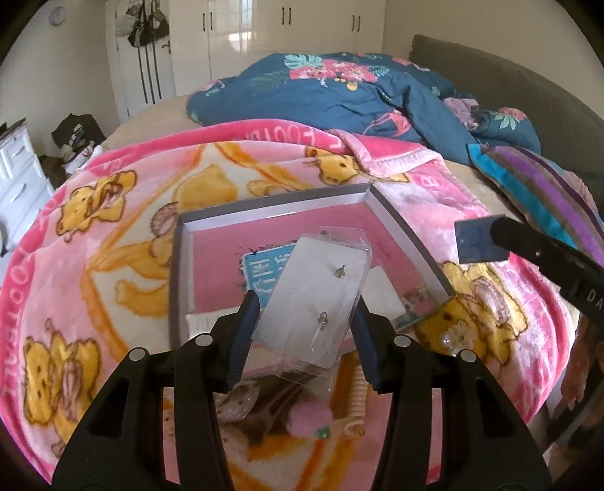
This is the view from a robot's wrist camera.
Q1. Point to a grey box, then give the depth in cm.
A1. (407,234), 30.0 cm

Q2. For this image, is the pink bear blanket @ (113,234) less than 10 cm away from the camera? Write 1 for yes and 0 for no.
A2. 0

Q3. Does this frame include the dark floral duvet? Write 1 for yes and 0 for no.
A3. 1

